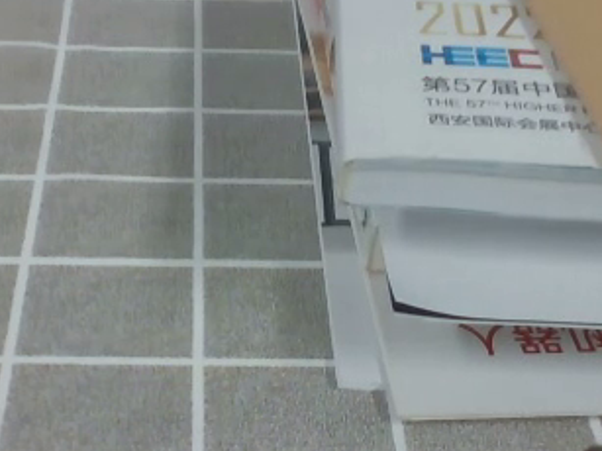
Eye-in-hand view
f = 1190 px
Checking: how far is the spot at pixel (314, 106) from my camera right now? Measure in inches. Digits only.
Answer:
15.2
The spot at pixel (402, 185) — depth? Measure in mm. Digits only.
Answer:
262
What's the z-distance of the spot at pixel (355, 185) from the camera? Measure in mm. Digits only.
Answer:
263
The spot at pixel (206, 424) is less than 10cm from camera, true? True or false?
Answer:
False.
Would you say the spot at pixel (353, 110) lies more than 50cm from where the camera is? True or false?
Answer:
False.
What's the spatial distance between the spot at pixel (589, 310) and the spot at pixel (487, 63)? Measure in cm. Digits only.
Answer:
6.4
